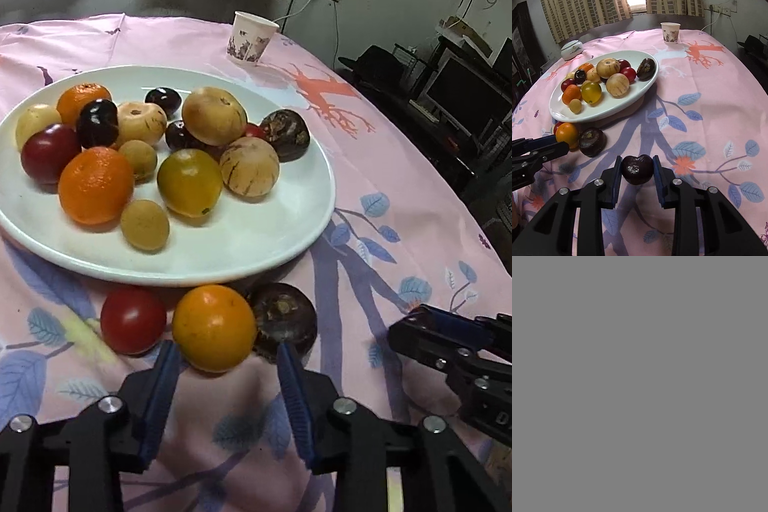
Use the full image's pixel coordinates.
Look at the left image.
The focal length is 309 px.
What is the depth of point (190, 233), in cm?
18.3
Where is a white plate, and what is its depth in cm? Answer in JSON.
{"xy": [278, 232], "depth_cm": 19.8}
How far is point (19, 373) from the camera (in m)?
0.114
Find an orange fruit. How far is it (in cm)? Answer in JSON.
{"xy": [214, 327], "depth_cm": 12.0}
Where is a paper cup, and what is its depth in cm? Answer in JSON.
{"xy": [253, 38], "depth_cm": 36.6}
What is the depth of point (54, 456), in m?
0.062
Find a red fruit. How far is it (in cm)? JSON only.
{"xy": [133, 320], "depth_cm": 12.6}
